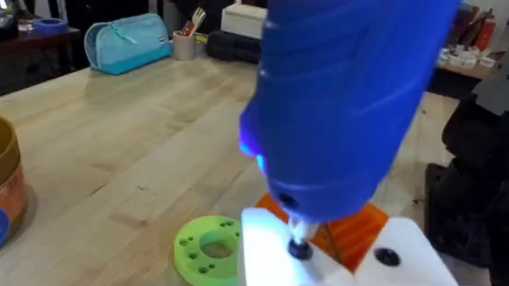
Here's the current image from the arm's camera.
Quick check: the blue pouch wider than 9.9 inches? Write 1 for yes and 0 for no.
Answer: 0
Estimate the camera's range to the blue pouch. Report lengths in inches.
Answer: 29.0
